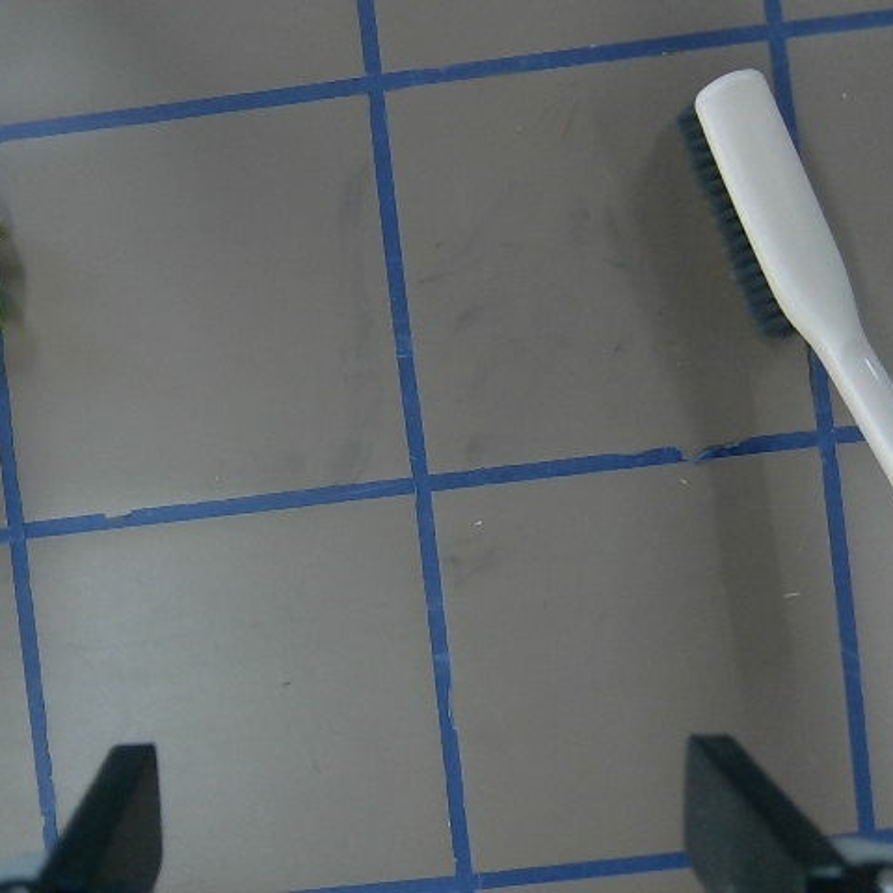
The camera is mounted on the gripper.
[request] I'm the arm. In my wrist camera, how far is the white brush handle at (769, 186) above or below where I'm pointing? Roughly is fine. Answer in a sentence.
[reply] In the wrist view, the vertical jog that puts the tool tip in line with the white brush handle at (769, 186) is 16 cm up.
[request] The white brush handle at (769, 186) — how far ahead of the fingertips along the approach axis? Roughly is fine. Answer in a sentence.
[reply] The fingertips would draw level with the white brush handle at (769, 186) after a forward move of 31 cm.
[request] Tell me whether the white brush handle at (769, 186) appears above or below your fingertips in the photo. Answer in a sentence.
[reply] The white brush handle at (769, 186) appears above the fingertips in the photo.
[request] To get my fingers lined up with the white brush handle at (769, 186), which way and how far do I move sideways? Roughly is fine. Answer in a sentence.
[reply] The left/right gap between the gripper fingers and the white brush handle at (769, 186) measures 20 cm to the right.
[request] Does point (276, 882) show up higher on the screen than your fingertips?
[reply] No.
